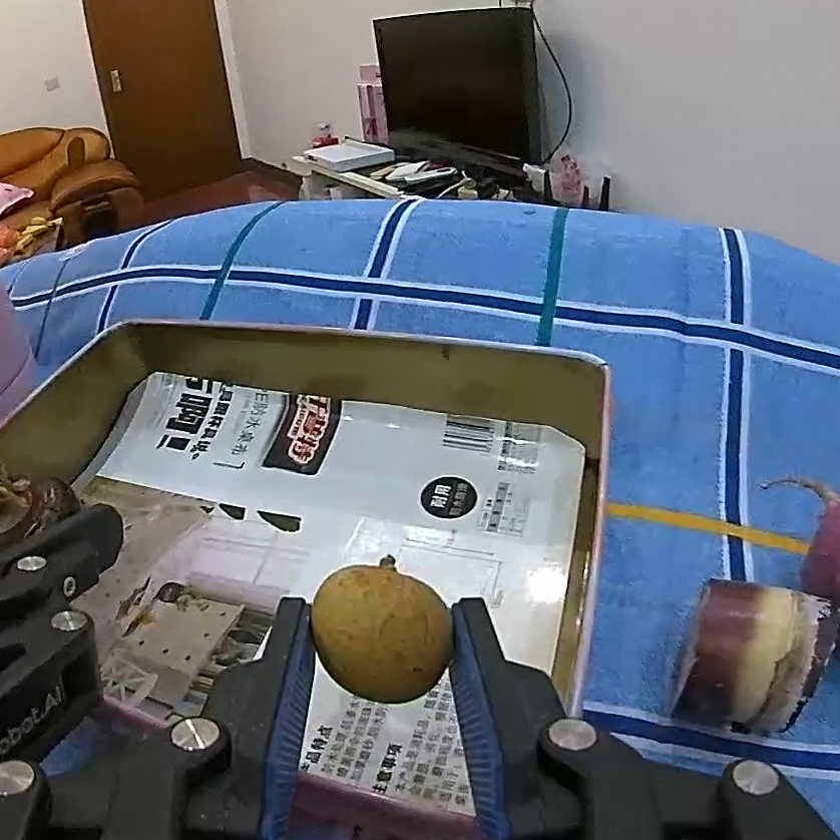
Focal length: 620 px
<question>If a robot asked for the item further left, in the camera's view, chose wrongly, which did it take, the small greenish-brown fruit @ (382, 634) or the cut stub @ (756, 652)?</question>
<answer>the cut stub</answer>
<question>If you sort the small greenish-brown fruit @ (382, 634) and the cut stub @ (756, 652) by negative x ascending, which is at index 0, the small greenish-brown fruit @ (382, 634) or the cut stub @ (756, 652)?</question>
<answer>the cut stub</answer>
